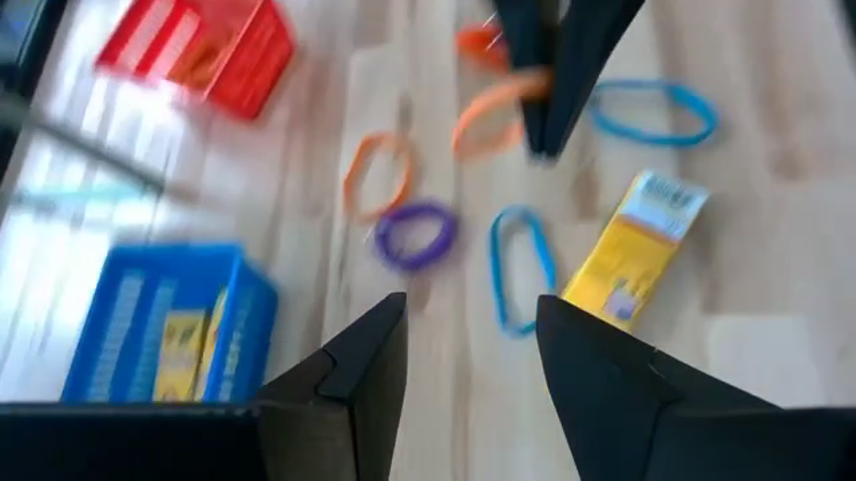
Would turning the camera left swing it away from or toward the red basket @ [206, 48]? Toward.
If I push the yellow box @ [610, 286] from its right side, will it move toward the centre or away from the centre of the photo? Toward the centre.
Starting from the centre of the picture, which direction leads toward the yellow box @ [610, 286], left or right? Right.
